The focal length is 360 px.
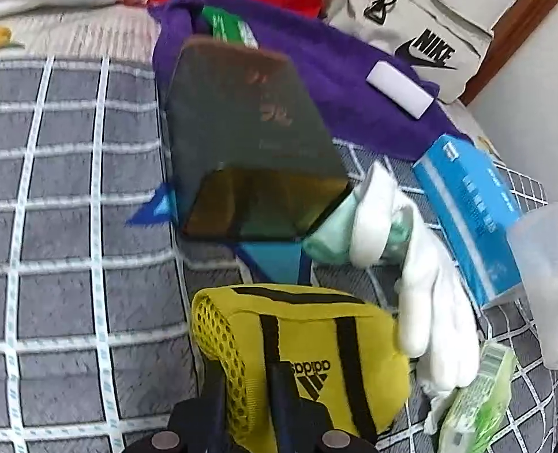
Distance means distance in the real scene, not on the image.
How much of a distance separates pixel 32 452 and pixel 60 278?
8.1 centimetres

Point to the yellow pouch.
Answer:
[300, 360]

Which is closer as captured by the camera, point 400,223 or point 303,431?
point 303,431

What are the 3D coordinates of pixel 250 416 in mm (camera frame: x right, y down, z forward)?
(-9, 62, 104)

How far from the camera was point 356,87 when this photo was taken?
390mm

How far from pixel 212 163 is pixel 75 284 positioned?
0.084 m

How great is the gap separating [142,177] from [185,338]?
0.099 metres

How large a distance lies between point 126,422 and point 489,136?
35.55 inches

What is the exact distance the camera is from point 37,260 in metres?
0.141

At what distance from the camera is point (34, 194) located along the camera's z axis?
15.9 cm

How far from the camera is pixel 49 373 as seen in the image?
0.378 feet

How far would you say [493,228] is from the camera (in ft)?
0.854

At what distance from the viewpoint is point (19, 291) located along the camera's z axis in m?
0.129

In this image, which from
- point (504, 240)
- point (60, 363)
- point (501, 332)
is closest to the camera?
point (60, 363)

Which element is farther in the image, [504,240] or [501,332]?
[501,332]

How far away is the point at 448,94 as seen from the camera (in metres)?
0.562

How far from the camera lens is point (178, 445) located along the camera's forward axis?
66 mm

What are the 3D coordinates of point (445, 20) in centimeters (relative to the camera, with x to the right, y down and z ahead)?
(27.2, -34.3, 45.9)
